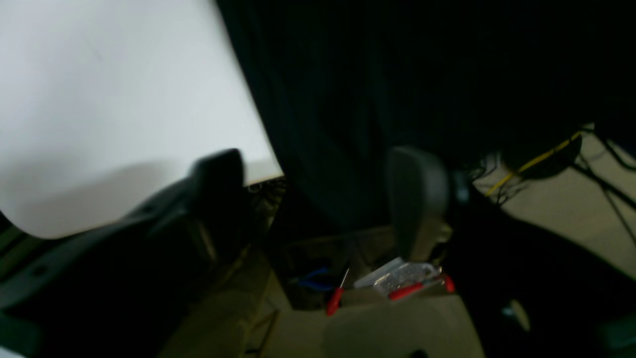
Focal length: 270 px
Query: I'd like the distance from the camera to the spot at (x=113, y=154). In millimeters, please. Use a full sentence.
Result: The camera sees the spot at (x=113, y=154) at a depth of 204 mm.
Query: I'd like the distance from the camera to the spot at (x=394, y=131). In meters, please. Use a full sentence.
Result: The spot at (x=394, y=131) lies at roughly 0.169 m from the camera.
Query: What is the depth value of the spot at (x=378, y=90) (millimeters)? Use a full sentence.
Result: The spot at (x=378, y=90) sits 159 mm from the camera.
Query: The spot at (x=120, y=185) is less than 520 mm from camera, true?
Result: yes
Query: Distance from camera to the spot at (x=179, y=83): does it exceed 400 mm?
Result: no
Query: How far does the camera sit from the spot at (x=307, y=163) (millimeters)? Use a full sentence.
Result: Along the camera's viewing axis, the spot at (x=307, y=163) is 185 mm out.
